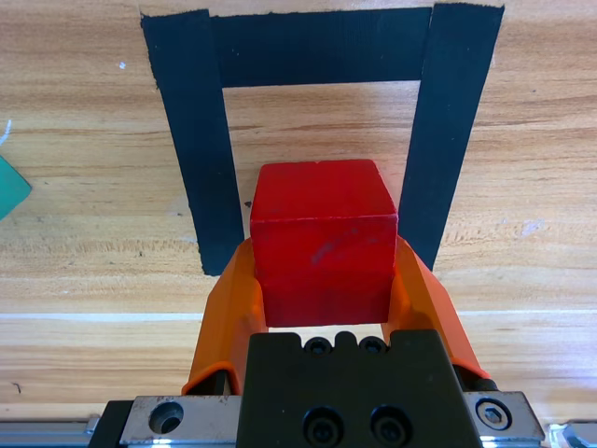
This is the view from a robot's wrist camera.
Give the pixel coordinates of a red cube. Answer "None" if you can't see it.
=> (324, 243)
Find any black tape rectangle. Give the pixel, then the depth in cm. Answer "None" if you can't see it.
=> (201, 140), 12.7cm
